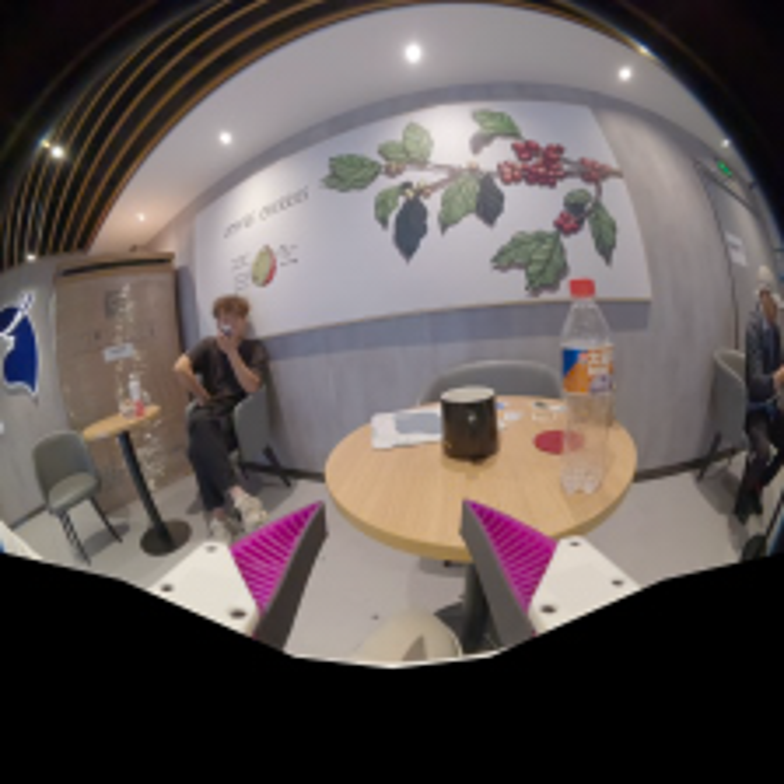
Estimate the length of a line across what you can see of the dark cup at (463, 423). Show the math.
True size ~ 8.1 cm
Endpoints: (442, 423), (495, 423)
Size in pixels = 495 - 442 = 53 px
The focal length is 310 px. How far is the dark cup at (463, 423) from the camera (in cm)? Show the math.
Distance = focal length * true size / size in pixels = 310 * 8.1 / 53 = 47.4 cm
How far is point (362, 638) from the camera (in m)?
0.797
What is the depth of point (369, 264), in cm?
150.0
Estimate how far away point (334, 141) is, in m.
1.341
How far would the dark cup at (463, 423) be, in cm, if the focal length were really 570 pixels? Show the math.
Distance = focal length * true size / size in pixels = 570 * 8.1 / 53 = 87.1 cm
